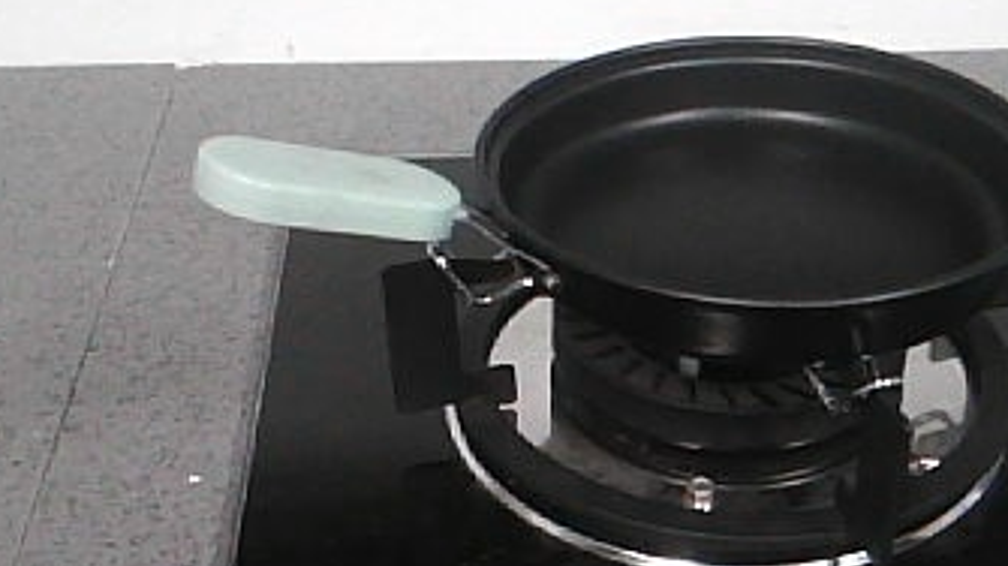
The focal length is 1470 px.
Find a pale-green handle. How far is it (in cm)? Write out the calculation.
Position in the image: (266, 182)
Edge pixels: (197, 171), (459, 210)
Apparent size = √((459 − 197)² + (210 − 171)²) = 265 px
Actual size ≈ 6.2 cm
Depth = focal length × actual size ÷ apparent size = 1470 × 6.2 ÷ 265 = 34.4 cm
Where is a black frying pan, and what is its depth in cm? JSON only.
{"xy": [762, 203], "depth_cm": 46.3}
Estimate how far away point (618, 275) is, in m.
0.363
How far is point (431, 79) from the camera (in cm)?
66.3
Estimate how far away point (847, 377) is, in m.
0.376
